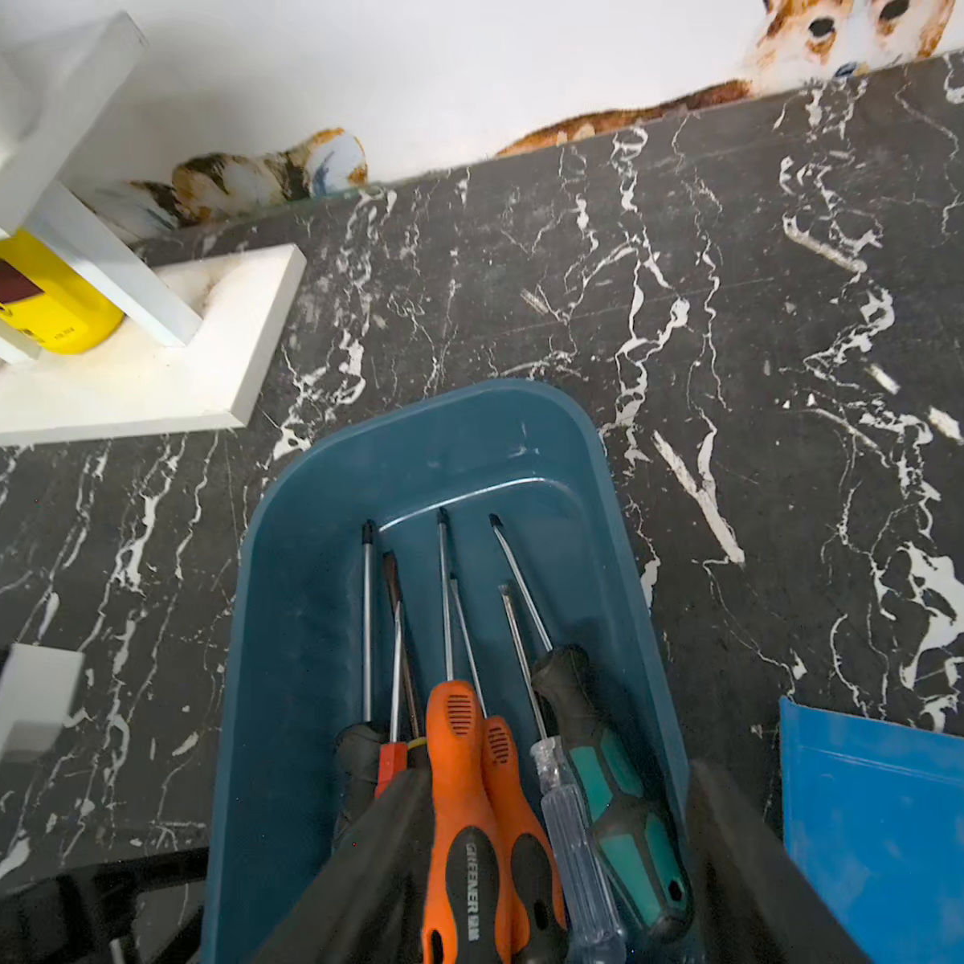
Compute the x-y correction (gripper frame, no approach) needed to point the gripper at the long screwdriver at (628, 818).
=> Right by 0.023 m and down by 0.095 m
The dark-handled screwdriver at (521, 835) is how far from the camera?
=> 0.079 m
how far left-right is the dark-handled screwdriver at (521, 835) relative to the hand
=> Left by 0.006 m
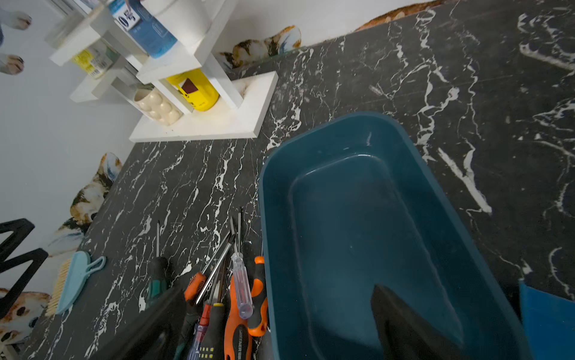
Compute the x-y correction (gripper frame, no approach) needed to point the gripper at the dark-handled screwdriver at (258, 320).
=> Left by 0.025 m and down by 0.153 m
The dark-handled screwdriver at (258, 320) is how far from the camera?
=> 0.237 m
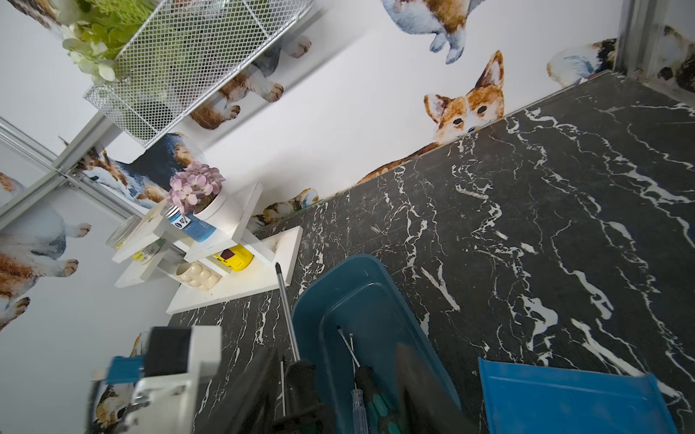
Compute the x-y correction (gripper frame, no approach) needed to point the gripper at the dark-handled screwdriver at (382, 413).
=> Right by 0.051 m and down by 0.223 m
The dark-handled screwdriver at (382, 413) is how far from the camera?
=> 0.280 m
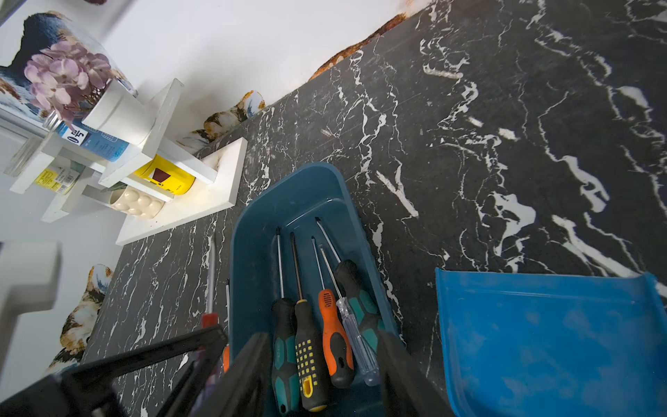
Compute the x-y correction (gripper frame, no approach) needed to point the gripper at the dark-handled screwdriver at (311, 362).
=> Left by 0.013 m and down by 0.135 m
The long screwdriver at (337, 348) is how far from the camera?
=> 0.220 m
